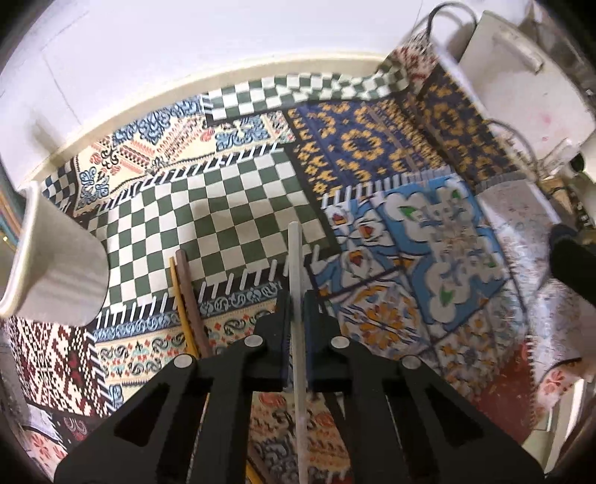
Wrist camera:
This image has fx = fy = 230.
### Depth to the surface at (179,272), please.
approx. 14.3 centimeters

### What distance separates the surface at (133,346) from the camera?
approx. 12.1 centimeters

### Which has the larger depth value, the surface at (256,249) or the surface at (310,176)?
the surface at (310,176)

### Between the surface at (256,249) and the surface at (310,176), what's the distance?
approx. 7.5 centimeters

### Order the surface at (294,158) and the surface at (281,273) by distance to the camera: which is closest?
the surface at (281,273)

